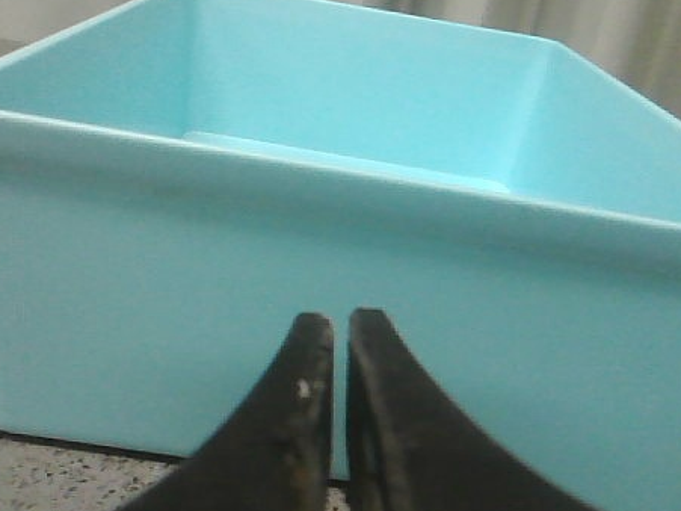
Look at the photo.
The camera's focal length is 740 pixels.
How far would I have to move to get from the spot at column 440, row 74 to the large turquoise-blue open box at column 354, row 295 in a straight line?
11.9 inches
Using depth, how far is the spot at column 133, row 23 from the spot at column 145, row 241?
7.0 inches
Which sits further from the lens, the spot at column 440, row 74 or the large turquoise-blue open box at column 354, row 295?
The spot at column 440, row 74
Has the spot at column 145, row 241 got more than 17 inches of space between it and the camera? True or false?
False
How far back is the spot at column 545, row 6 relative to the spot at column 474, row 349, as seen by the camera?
17.4 inches
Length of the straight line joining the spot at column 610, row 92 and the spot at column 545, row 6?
12.7 inches
